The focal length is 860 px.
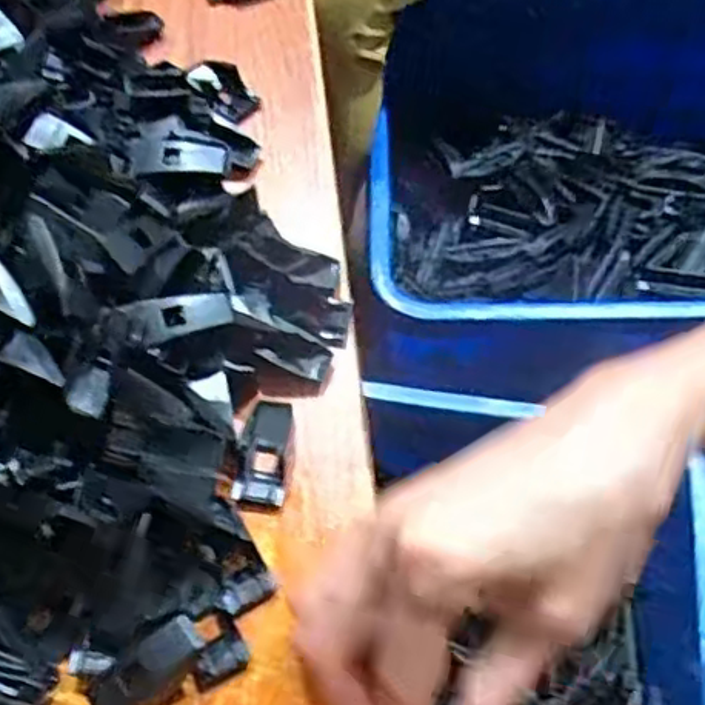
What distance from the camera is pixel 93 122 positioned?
0.380m

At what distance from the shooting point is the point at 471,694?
0.240 m

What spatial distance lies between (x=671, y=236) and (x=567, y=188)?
0.338 feet

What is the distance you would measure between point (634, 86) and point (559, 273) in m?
0.376

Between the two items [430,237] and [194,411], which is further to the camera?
[430,237]

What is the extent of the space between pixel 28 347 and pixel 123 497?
63mm

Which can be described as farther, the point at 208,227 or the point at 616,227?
the point at 616,227

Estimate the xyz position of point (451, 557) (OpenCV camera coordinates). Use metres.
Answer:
(0.026, 0.054, 0.226)

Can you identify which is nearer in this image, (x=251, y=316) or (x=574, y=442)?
(x=574, y=442)

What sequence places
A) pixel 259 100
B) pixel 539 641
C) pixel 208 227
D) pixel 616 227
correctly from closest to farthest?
pixel 539 641 < pixel 208 227 < pixel 259 100 < pixel 616 227

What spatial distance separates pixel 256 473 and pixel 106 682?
8.9 centimetres

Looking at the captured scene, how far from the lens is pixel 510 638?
0.237m

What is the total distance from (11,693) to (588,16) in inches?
35.90

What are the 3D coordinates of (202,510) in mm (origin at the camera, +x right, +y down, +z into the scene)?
(-53, 56, 303)

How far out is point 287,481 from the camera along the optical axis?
32.2 cm

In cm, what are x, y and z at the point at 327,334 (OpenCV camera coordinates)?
(-1.1, -0.7, 35.1)

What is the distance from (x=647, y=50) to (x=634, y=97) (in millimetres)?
66

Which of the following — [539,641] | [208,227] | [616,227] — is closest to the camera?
[539,641]

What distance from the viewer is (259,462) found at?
32.5 centimetres

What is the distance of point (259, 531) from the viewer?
0.314 metres

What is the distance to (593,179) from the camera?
2.708 feet

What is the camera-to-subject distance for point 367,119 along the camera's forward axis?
29.33 inches

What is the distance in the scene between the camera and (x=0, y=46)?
1.238 ft
